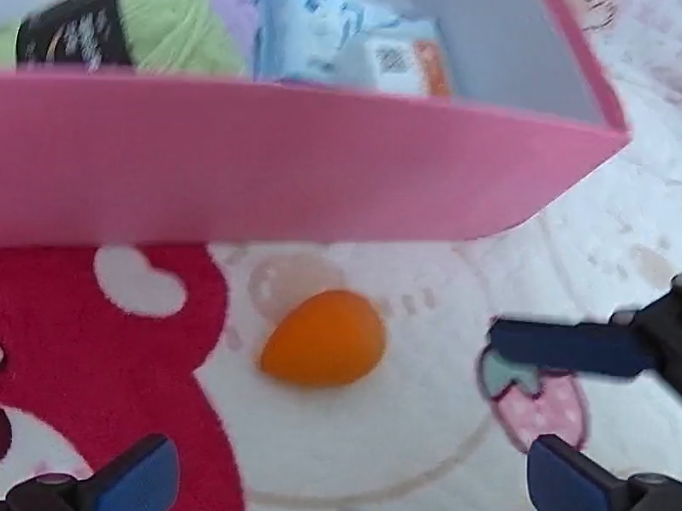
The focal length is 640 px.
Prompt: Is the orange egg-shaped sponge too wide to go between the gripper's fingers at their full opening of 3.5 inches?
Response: no

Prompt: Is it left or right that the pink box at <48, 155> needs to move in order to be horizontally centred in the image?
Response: right

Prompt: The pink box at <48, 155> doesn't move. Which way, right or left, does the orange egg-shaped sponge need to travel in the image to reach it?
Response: left

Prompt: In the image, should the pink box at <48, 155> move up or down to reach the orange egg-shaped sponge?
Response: down

